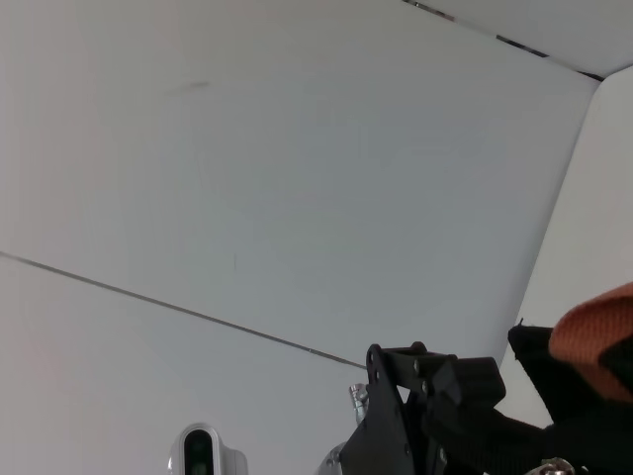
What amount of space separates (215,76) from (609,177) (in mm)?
422

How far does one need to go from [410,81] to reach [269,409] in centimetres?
39.9

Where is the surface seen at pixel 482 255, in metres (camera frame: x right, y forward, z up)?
(0.182, 0.688, -0.019)

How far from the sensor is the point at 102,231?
2.133 feet

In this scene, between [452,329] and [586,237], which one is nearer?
[586,237]

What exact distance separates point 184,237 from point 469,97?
1.165ft

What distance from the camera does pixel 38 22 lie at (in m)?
0.639

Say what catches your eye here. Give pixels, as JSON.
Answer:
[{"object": "orange strap", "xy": [605, 332]}]

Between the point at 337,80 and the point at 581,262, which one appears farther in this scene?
the point at 337,80

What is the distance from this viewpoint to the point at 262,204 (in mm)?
665

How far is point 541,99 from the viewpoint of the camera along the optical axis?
68.4 cm

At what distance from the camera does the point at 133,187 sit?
0.652 meters

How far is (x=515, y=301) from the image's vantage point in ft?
2.272

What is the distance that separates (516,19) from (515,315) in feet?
1.060

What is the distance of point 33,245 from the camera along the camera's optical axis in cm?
64.4

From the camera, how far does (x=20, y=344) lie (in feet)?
2.101

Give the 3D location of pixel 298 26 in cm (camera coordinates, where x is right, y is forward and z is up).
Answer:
(-2.7, 66.3, 23.4)
